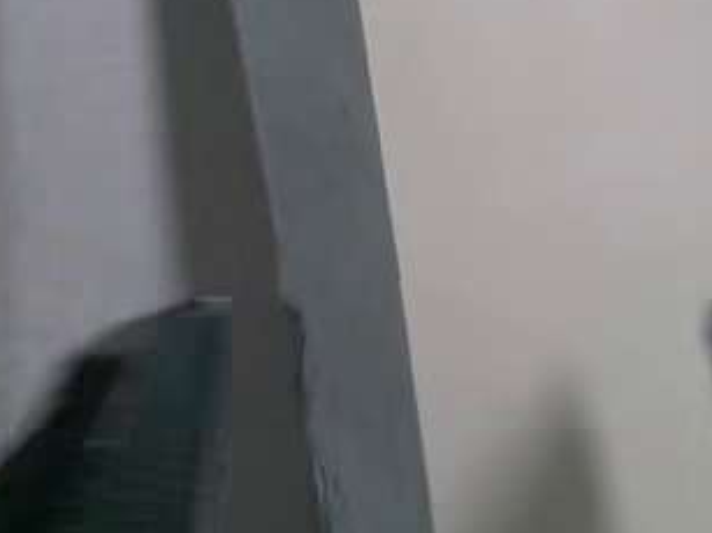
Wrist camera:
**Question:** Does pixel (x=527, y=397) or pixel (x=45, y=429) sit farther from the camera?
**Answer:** pixel (x=527, y=397)

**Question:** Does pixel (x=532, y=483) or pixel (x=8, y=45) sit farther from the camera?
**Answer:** pixel (x=8, y=45)

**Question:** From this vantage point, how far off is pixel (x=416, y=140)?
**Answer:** 13.4 cm

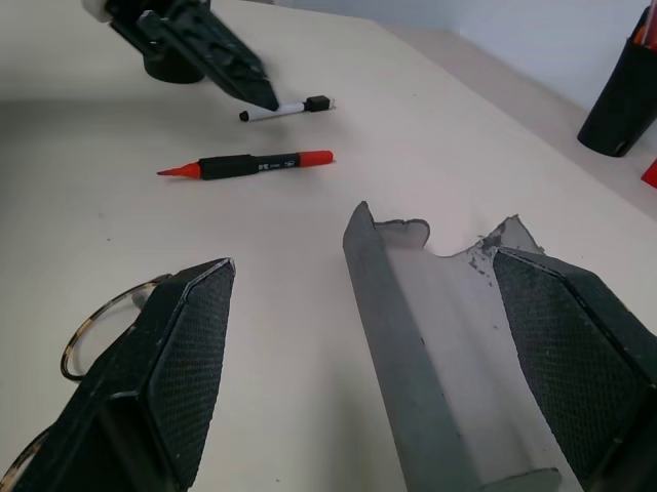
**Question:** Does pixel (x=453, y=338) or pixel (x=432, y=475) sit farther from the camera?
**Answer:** pixel (x=453, y=338)

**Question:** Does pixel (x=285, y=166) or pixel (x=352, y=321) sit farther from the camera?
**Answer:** pixel (x=285, y=166)

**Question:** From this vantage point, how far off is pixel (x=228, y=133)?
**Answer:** 33.9 cm

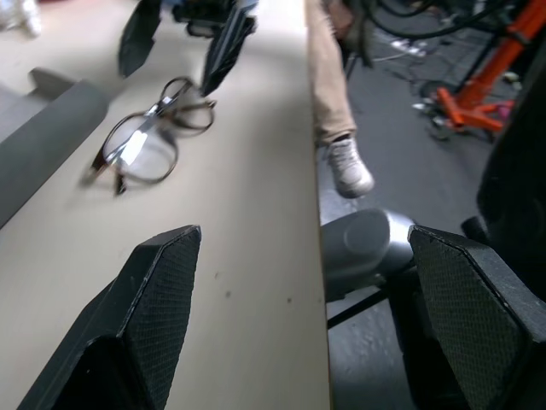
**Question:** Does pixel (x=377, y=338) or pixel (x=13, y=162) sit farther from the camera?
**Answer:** pixel (x=377, y=338)

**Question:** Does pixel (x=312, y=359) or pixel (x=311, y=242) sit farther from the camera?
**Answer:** pixel (x=311, y=242)

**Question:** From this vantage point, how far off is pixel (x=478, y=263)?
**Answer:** 7.2 cm

